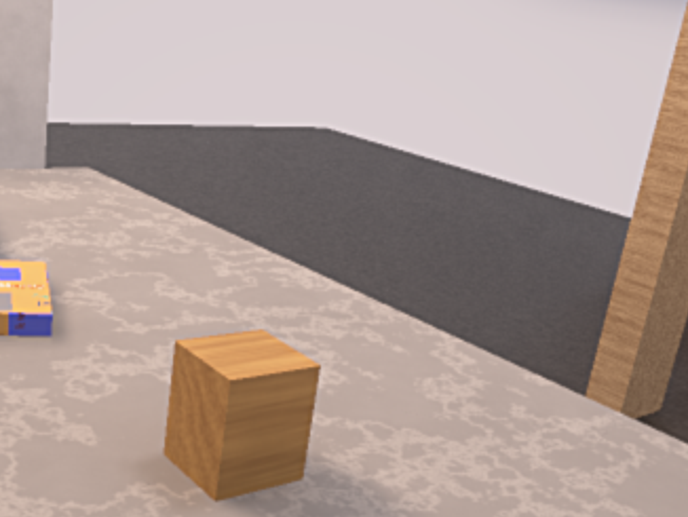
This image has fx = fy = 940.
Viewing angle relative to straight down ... 75 deg
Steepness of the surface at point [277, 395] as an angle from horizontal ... 90 deg
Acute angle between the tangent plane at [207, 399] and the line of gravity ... 0 deg
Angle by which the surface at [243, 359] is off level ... 0 deg
